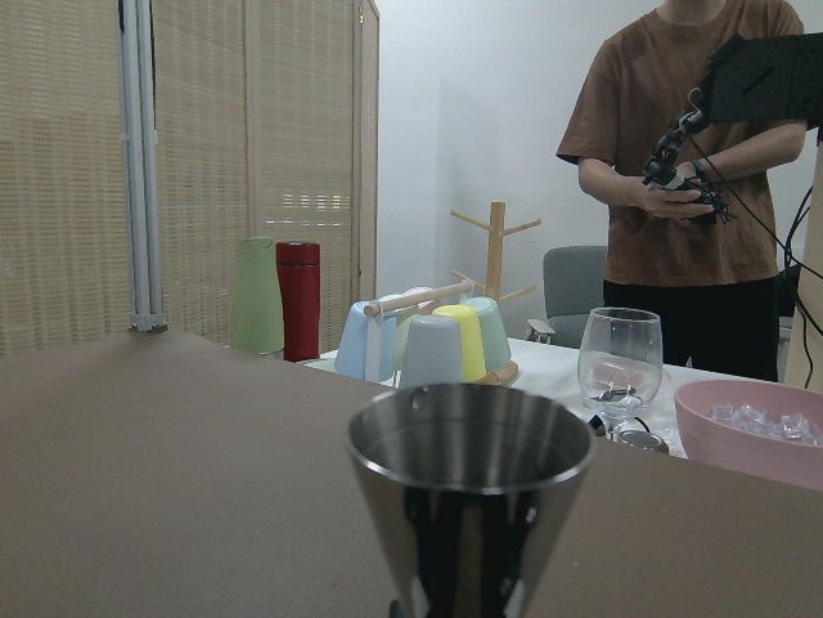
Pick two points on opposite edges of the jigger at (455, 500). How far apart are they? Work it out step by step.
Actual size ≈ 7.0 cm
Edges: (365, 500), (572, 500)
Size in pixels = 572 − 365 = 207 px
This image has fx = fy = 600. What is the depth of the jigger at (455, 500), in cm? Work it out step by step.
Distance = focal length × actual size ÷ size in pixels = 600 × 7.0 ÷ 207 = 20.3 cm
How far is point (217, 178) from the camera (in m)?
1.486
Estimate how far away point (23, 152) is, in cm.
107.7
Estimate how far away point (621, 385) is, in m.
0.540
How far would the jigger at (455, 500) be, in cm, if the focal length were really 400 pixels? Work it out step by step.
Distance = focal length × actual size ÷ size in pixels = 400 × 7.0 ÷ 207 = 13.5 cm
